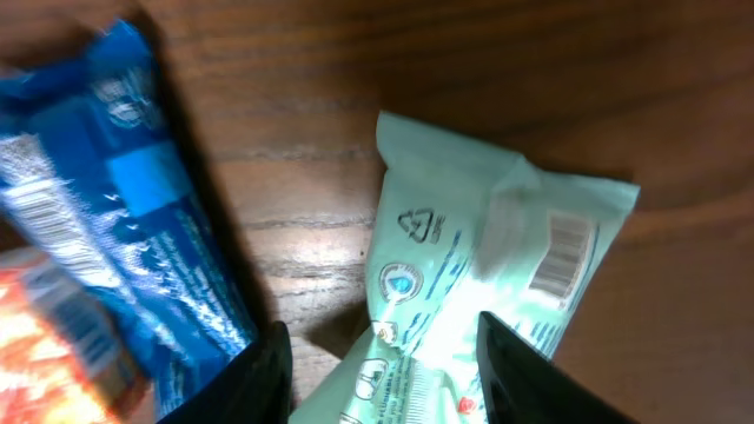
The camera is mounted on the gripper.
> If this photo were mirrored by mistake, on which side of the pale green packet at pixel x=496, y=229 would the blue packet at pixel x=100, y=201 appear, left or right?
right
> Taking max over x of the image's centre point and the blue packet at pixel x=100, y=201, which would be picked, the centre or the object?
the centre
